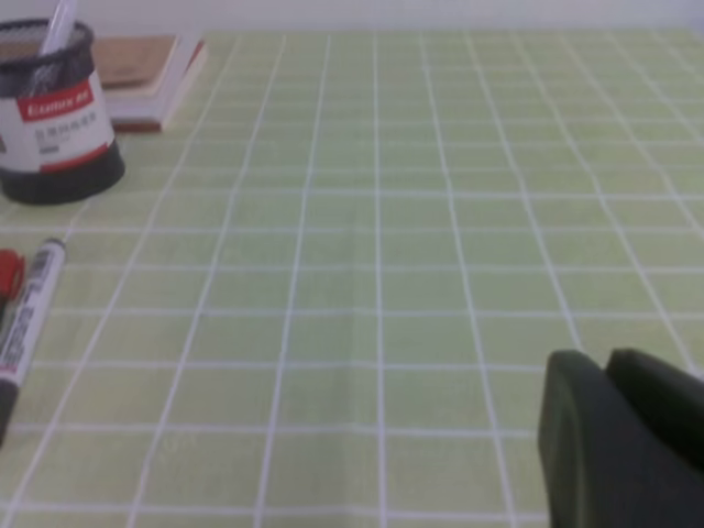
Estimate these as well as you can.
For my depth test, please say which of pixel 129,288 and pixel 319,451 is the farther object.
Options: pixel 129,288 | pixel 319,451
pixel 129,288
how far pixel 129,288 from pixel 650,133
Options: 161 millimeters | 635 millimeters | 402 millimeters | 254 millimeters
402 millimeters
the depth at pixel 650,133?
Options: 517 millimeters | 865 millimeters
517 millimeters
Depth order question: does pixel 410,414 come after pixel 300,217 going away from the camera?
Options: Yes | No
No
Work out how far pixel 138,99 is from the camera's viewpoint.
Options: 525 millimeters | 1114 millimeters | 248 millimeters
525 millimeters
how far is it pixel 138,99 to pixel 410,414
Options: 360 millimeters | 183 millimeters | 710 millimeters | 93 millimeters
360 millimeters
Now find how far pixel 319,451 is from pixel 557,216.
Options: 116 millimeters | 234 millimeters | 473 millimeters
234 millimeters
